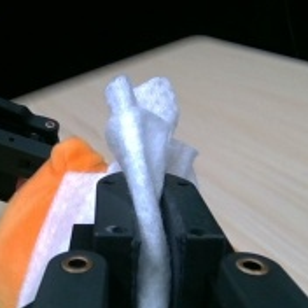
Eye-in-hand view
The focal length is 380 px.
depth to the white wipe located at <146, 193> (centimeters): 9
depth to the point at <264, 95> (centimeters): 49
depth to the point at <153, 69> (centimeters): 60
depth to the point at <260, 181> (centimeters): 35
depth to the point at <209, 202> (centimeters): 33
